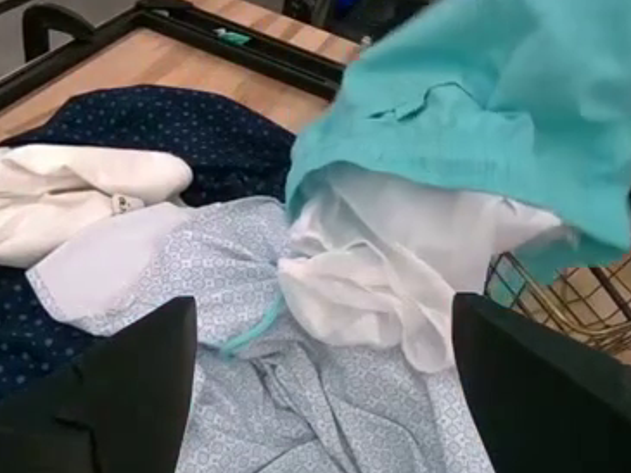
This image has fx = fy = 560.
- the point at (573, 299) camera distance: 579 mm
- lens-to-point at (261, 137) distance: 619 mm
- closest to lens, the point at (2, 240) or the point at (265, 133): the point at (2, 240)
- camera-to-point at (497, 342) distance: 90 mm
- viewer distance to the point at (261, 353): 391 mm
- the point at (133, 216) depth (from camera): 432 mm
